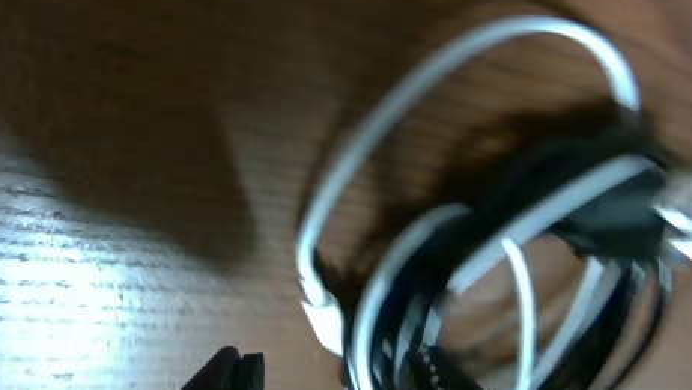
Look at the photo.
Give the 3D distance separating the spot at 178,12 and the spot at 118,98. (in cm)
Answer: About 1.9 cm
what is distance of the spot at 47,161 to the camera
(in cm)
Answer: About 8.6 cm
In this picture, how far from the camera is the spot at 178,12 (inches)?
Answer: About 3.3 in
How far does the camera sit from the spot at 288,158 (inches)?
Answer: About 4.1 in
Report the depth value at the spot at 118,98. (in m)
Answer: About 0.086 m
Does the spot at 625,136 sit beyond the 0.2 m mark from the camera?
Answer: No
